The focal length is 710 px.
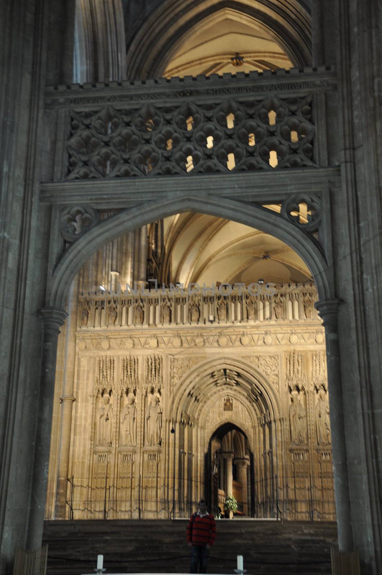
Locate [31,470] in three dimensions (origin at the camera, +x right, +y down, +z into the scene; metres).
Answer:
(-2.10, 2.40, 9.30)

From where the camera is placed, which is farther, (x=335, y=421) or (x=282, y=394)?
(x=282, y=394)

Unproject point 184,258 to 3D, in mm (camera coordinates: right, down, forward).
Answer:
(-246, -1099, 26922)

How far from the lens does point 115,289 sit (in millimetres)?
19031

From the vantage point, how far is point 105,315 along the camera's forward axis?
57.7 ft

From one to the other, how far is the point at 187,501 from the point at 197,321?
4327mm

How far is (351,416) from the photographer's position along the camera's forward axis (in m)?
8.91

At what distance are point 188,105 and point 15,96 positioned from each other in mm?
2584

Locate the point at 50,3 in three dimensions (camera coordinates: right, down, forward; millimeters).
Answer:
(-2247, -4526, 11305)

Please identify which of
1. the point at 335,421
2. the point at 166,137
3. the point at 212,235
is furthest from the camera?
the point at 212,235

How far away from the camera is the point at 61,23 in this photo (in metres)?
11.6

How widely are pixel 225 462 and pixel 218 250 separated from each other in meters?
8.15

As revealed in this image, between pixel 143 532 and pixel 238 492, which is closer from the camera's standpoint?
pixel 143 532

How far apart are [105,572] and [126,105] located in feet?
22.6

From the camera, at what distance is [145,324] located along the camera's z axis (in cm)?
1741

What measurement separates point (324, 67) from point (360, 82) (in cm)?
88

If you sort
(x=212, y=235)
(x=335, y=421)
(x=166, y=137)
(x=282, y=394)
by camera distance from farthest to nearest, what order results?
(x=212, y=235) > (x=282, y=394) > (x=166, y=137) > (x=335, y=421)

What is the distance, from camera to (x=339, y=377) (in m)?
9.14

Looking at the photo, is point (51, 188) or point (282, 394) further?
point (282, 394)

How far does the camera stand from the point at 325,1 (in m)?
10.9

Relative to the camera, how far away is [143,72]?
64.1ft

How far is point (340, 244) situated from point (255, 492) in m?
9.70

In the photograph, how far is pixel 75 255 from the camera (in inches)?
403
